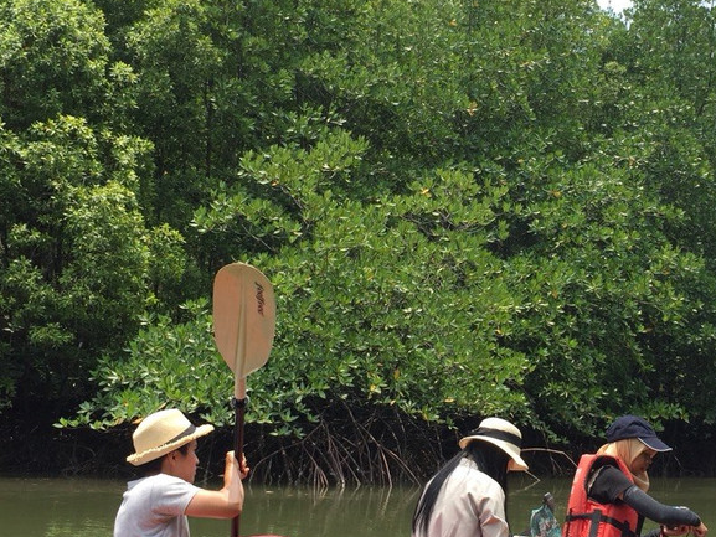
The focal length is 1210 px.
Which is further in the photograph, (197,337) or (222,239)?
(222,239)

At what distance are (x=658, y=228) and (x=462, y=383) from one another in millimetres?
5004

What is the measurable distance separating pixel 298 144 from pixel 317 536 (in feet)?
23.7

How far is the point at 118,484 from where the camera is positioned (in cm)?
1418

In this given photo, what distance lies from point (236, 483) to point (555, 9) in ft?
46.9

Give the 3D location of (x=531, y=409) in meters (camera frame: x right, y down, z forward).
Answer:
(2.22, 1.81, 15.36)

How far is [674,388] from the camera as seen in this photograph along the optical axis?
1776 cm

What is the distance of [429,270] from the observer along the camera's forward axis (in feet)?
46.0

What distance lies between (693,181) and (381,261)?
6.16 metres

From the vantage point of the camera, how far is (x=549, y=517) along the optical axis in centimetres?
685

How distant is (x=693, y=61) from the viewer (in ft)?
60.4

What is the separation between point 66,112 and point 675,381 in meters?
9.44

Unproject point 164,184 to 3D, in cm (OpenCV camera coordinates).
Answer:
(-255, -111, 1628)

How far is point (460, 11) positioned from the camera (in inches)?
718

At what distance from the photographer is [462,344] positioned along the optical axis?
13.2 meters

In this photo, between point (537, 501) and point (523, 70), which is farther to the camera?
point (523, 70)

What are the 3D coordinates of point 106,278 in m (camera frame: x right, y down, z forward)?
(-2.82, 0.11, 13.87)

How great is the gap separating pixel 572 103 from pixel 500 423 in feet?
41.1

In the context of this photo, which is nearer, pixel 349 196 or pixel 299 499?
pixel 299 499

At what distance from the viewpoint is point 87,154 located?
46.4ft

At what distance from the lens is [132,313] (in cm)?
1394
